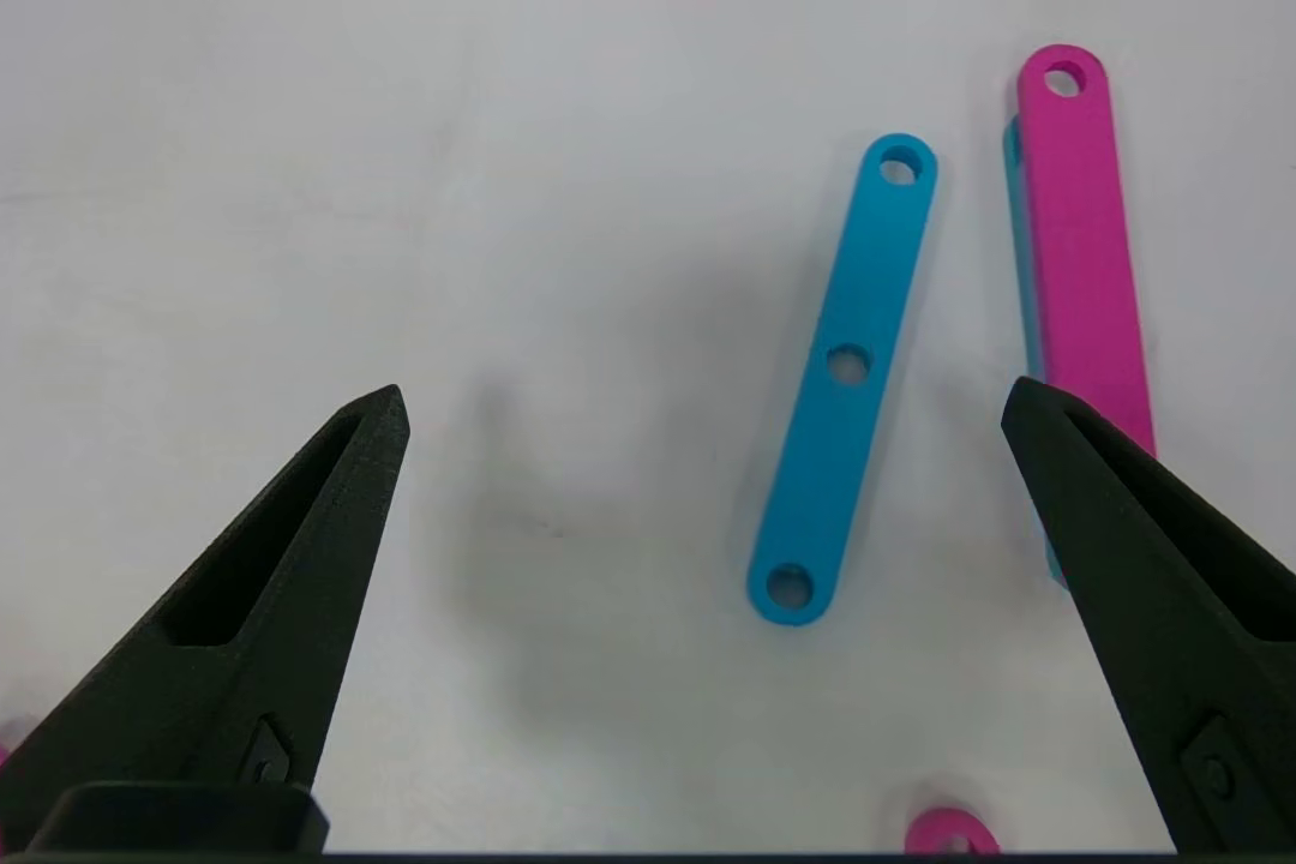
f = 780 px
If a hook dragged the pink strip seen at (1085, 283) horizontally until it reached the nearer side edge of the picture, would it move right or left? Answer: Right
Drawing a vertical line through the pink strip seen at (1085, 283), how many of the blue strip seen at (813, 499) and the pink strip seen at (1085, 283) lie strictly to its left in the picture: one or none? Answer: One
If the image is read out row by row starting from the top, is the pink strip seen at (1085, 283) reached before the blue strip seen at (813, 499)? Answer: Yes
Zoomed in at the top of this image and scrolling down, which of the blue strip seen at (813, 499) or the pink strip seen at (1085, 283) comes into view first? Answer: The pink strip
